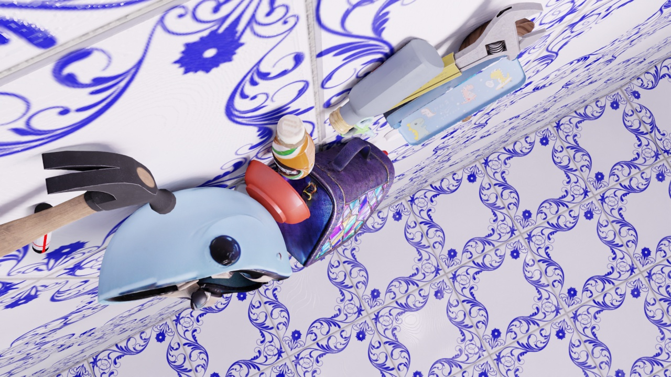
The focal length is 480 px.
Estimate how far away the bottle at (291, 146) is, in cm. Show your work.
Endpoints: (282, 116), (302, 178)
Actual span ≈ 8.7 cm
Span in the image = sqrt((302 - 282)^2 + (178 - 116)^2) = 65 px
Distance = focal length * actual span / span in the image = 480 * 8.7 / 65 = 64.2 cm
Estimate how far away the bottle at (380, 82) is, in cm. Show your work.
Endpoints: (333, 128), (435, 48)
Actual span ≈ 16.9 cm
Span in the image = sqrt((435 - 333)^2 + (128 - 48)^2) = 130 px
Distance = focal length * actual span / span in the image = 480 * 16.9 / 130 = 62.4 cm
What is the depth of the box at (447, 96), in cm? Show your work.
Endpoints: (398, 131), (520, 63)
Actual span ≈ 21.2 cm
Span in the image = sqrt((520 - 398)^2 + (131 - 63)^2) = 140 px
Distance = focal length * actual span / span in the image = 480 * 21.2 / 140 = 72.7 cm
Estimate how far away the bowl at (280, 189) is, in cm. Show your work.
Endpoints: (249, 162), (308, 217)
Actual span ≈ 12.1 cm
Span in the image = sqrt((308 - 249)^2 + (217 - 162)^2) = 81 px
Distance = focal length * actual span / span in the image = 480 * 12.1 / 81 = 71.7 cm
